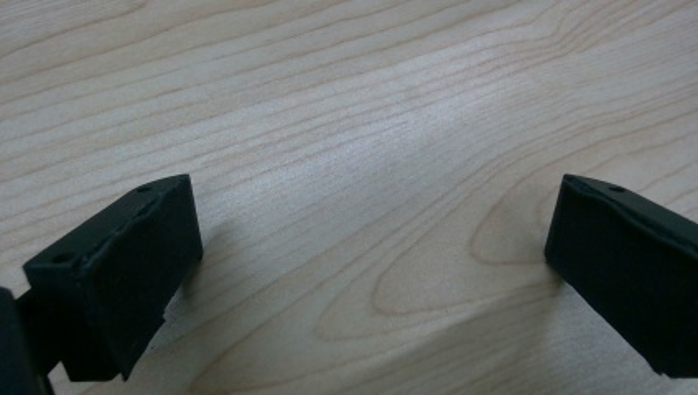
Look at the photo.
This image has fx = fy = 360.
The spot at pixel (628, 78) appears at a camera distance of 12.1 cm.
Judging by eye, the spot at pixel (680, 40) is 12.8 cm from the camera.
The estimated distance from the spot at pixel (628, 78) to the spot at pixel (303, 206) is 11.8 cm.
In camera coordinates, the spot at pixel (203, 288) has a depth of 9.2 cm.
In this image, the depth of the spot at pixel (288, 287) is roughly 9.3 cm.
From where the picture was taken, the spot at pixel (303, 206) is about 10.1 cm away.
The distance from the camera to the spot at pixel (269, 185) comes out to 10.3 cm.
The spot at pixel (517, 285) and the spot at pixel (269, 185) are 7.3 cm apart.
